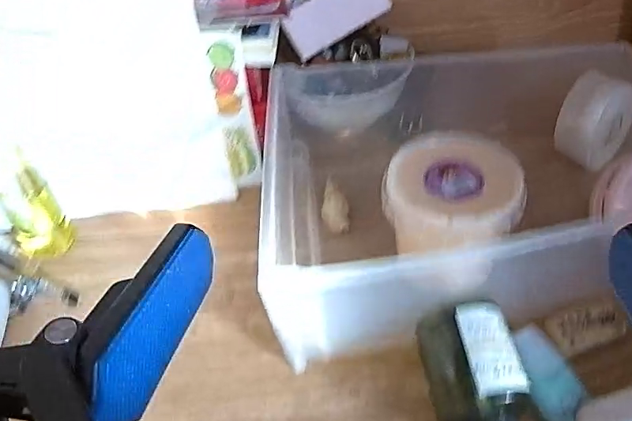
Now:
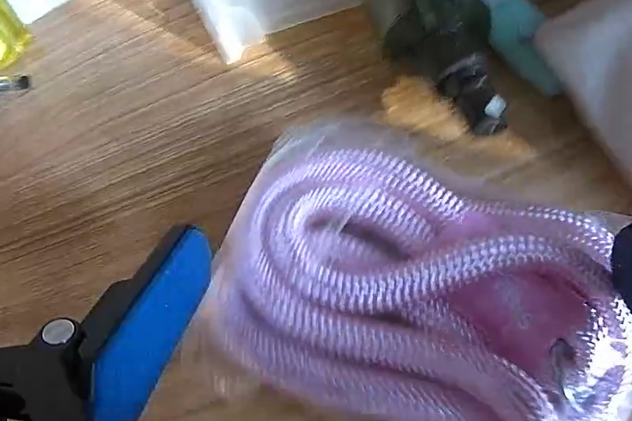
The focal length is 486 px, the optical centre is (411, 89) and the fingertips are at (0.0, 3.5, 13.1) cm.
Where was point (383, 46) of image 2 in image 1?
[436, 404]
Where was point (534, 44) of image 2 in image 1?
[572, 418]
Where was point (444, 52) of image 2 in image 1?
out of view
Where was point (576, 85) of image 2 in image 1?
out of view
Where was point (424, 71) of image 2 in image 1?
out of view
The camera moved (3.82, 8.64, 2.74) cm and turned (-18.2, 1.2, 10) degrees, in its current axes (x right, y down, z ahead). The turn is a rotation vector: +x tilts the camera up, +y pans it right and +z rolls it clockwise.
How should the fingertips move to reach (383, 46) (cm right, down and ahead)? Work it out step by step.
Same point in image 1: (436, 404)
Lens distortion: too large to triangulate
Estimated depth ~ 16.6 cm
Right of the camera = (x - centre x) * depth / focal length = (383 - 411) * 16.6 / 486 = -1.0 cm
Down from the camera = (y - centre y) * depth / focal length = (46 - 89) * 16.6 / 486 = -1.5 cm
From the fingertips = (right, down, depth) - fingertips = (-1.0, -1.5, 16.6) - (0.0, 3.5, 13.1) = (-1.0, -5.0, 3.5) cm
Is that point where the fingertips would close? no
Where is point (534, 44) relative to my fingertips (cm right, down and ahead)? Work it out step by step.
Same point in image 1: (572, 418)
Lens distortion: too large to triangulate
Estimated depth ~ 17.3 cm
Right of the camera = (x - centre x) * depth / focal length = (534 - 411) * 17.3 / 486 = 4.4 cm
Down from the camera = (y - centre y) * depth / focal length = (44 - 89) * 17.3 / 486 = -1.6 cm
From the fingertips = (right, down, depth) - fingertips = (4.4, -1.6, 17.3) - (0.0, 3.5, 13.1) = (4.4, -5.1, 4.2) cm
Is that point where the fingertips would close? no
